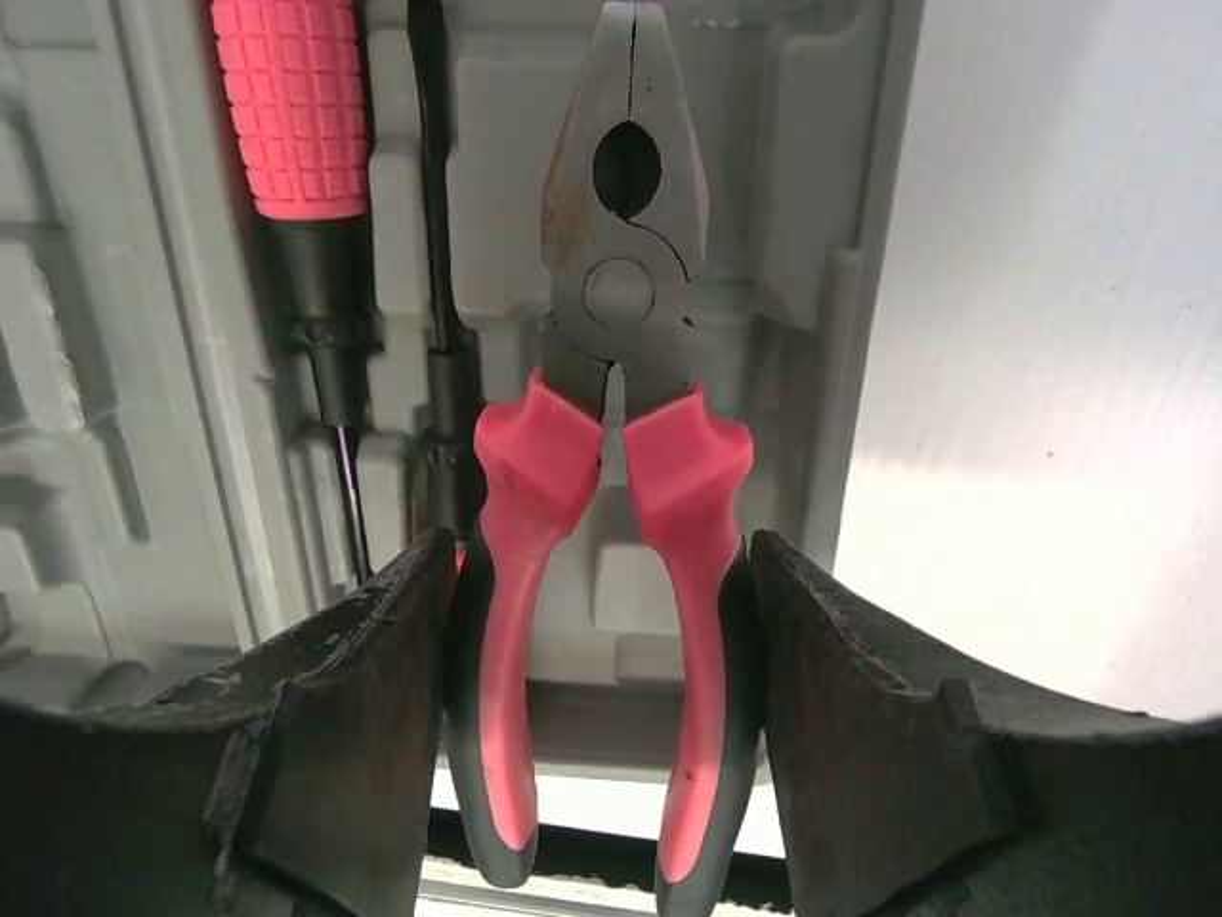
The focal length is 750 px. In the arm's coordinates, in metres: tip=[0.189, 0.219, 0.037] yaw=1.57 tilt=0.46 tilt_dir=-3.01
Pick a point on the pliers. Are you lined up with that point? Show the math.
Pliers: pixel (625, 195)
Going straight down, the gripper lands at: (612, 508)
Error right in the image: about 0.004 m
Error up in the image: about 0.068 m
Image right, in the arm's axes = (cos(yaw), sin(yaw)) = (cos(1.57), sin(1.57)) = (0.001, 1.000)
Image up, in the arm's axes = (-sin(yaw), cos(yaw)) = (-1.000, 0.001)
Move = error right * image right + error up * image up = 0.004 * (0.001, 1.000) + 0.068 * (-1.000, 0.001) = (-0.068, 0.004) m
New position = tip + move = (0.189, 0.219) + (-0.068, 0.004) = (0.121, 0.223) m
Distance to move = sqrt((-0.068)^2 + 0.004^2) = 0.068 m
Lined up (within 0.02 m)? 0.068 >= 0.02, so no
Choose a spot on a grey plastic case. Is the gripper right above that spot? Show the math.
Grey plastic case: pixel (172, 516)
Going straight down, the gripper lands at: (612, 508)
Error right in the image: about -0.108 m
Error up in the image: about -0.011 m
Image right, in the arm's axes = (cos(yaw), sin(yaw)) = (cos(1.57), sin(1.57)) = (0.001, 1.000)
Image up, in the arm's axes = (-sin(yaw), cos(yaw)) = (-1.000, 0.001)
Move = error right * image right + error up * image up = -0.108 * (0.001, 1.000) + (-0.011) * (-1.000, 0.001) = (0.011, -0.108) m
New position = tip + move = (0.189, 0.219) + (0.011, -0.108) = (0.200, 0.111) m
Distance to move = sqrt(0.011^2 + (-0.108)^2) = 0.109 m
Lined up (within 0.02 m)? 0.109 >= 0.02, so no
